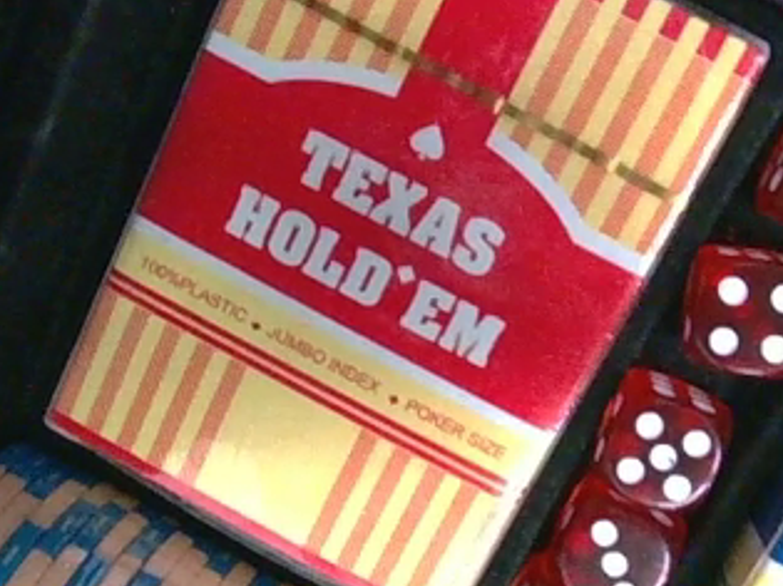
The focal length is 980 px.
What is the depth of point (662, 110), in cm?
12.0
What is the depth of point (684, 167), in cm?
12.1
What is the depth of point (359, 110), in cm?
12.5
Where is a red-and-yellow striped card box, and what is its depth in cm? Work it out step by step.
Position in the image: (443, 137)
Edges: (173, 126), (604, 346)
Span in the image = √((604 − 173)² + (346 − 126)²) = 484 px
Actual span ≈ 6.4 cm
Distance from the camera = focal length × actual span ÷ span in the image = 980 × 6.4 ÷ 484 = 13.0 cm
